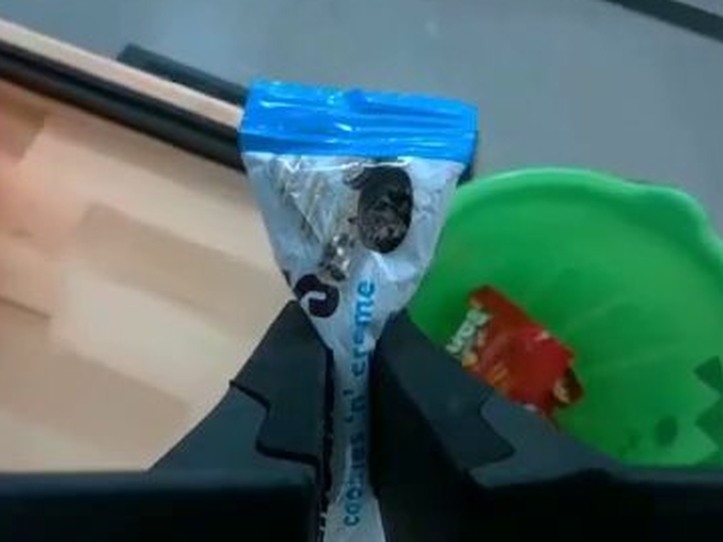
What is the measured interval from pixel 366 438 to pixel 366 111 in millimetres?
48

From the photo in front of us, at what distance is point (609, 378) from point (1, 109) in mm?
397

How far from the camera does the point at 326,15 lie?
143.8cm

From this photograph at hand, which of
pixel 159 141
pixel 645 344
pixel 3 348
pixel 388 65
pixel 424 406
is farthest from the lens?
pixel 388 65

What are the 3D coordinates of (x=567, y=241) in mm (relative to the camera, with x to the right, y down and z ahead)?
(94, -14, 312)

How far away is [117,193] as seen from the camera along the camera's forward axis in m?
0.392

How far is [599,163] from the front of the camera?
1397 millimetres

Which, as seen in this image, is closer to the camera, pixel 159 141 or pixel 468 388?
pixel 468 388

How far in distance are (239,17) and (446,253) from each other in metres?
1.278

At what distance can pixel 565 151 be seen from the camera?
55.07 inches

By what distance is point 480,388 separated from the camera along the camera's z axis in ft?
0.257

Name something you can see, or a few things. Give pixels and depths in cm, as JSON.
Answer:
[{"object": "red candy", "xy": [507, 352], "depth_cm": 33.5}]

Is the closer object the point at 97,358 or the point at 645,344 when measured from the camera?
the point at 645,344

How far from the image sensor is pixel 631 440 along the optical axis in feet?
1.076

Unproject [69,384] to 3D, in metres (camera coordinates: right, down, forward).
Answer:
(-0.165, 0.064, 0.356)

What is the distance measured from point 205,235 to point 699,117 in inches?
54.58

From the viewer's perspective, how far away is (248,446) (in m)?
0.062

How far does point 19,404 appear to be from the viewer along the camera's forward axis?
35.0 cm
